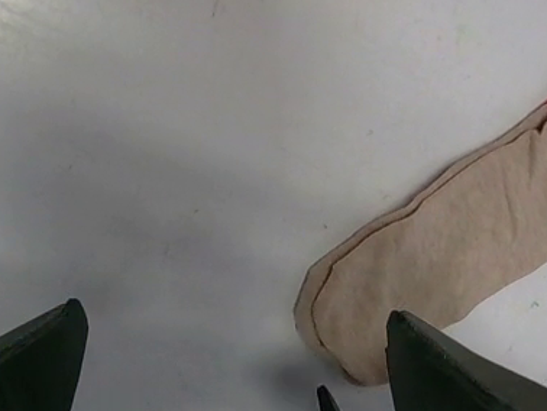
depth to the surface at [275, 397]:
277 millimeters
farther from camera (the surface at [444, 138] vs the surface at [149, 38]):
the surface at [444, 138]
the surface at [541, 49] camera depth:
306 millimeters
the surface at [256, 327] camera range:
263 millimeters
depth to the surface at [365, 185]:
274 millimeters
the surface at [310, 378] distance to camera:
284 millimeters
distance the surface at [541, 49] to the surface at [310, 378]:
209 millimeters
